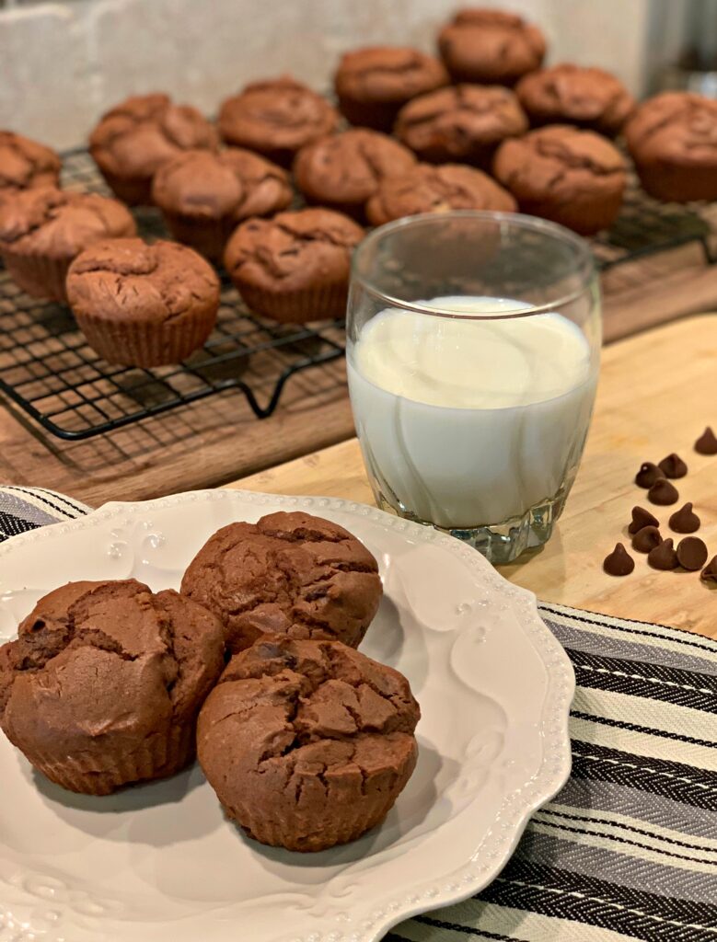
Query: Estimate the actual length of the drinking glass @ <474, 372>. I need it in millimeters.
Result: Roughly 124 millimetres at its longest.
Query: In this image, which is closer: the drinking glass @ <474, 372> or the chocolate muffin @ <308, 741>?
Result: The chocolate muffin, I think.
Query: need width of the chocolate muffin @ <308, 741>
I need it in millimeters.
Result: Roughly 61 millimetres.
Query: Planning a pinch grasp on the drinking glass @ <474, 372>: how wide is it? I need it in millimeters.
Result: About 87 millimetres.
